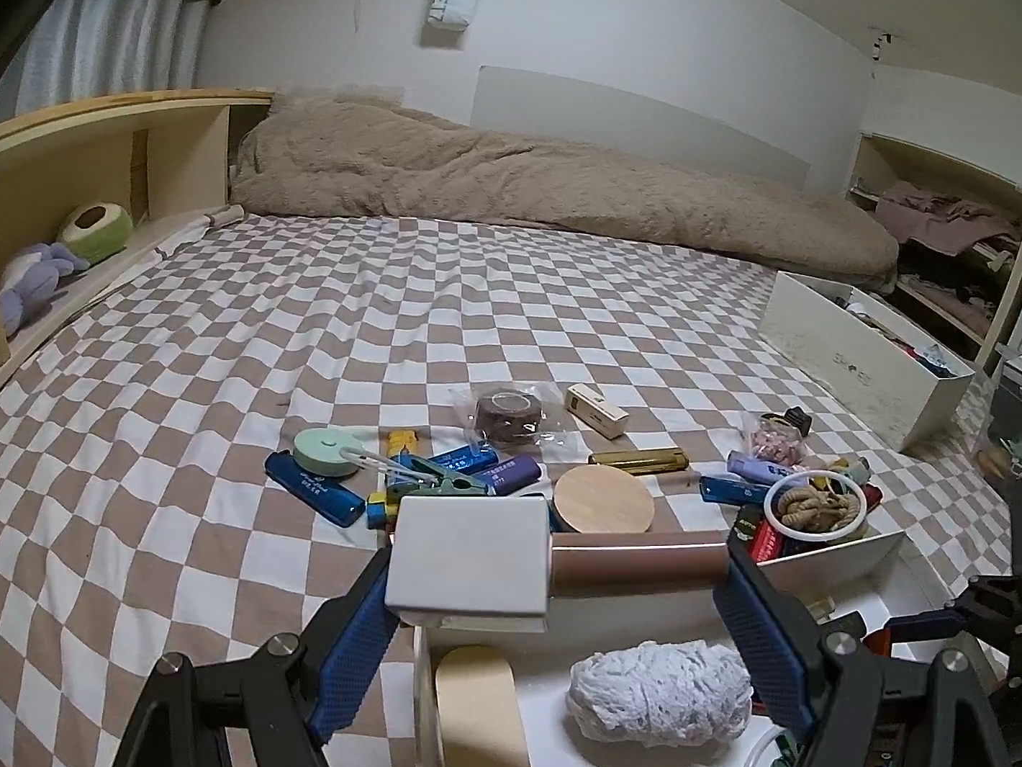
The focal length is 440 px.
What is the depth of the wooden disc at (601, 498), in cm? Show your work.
Physical size ≈ 6.7 cm
Opposite edges: (553, 498), (653, 499)
Size in pixels = √((653 - 553)² + (499 - 498)²) = 100 px
Distance from the camera = focal length × physical size / size in pixels = 440 × 6.7 / 100 = 29.5 cm
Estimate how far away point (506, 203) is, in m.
0.885
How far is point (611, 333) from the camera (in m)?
0.530
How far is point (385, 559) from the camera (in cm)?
10.3
